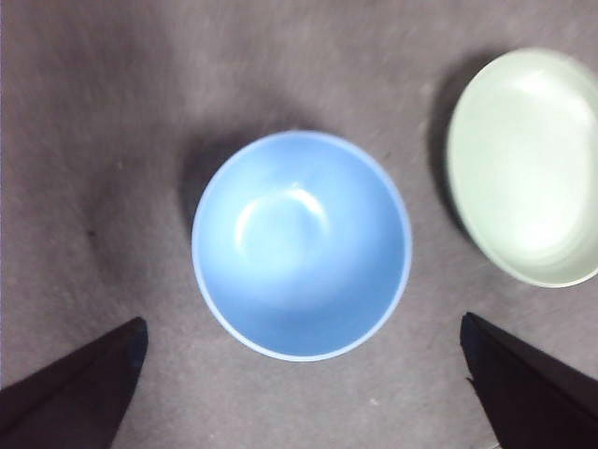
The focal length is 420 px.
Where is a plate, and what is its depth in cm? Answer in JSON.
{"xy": [528, 164], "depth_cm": 37.5}
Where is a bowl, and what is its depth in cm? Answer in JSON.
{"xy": [301, 243], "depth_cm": 30.6}
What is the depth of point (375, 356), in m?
0.323
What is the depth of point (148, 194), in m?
0.281
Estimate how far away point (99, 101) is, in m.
0.276
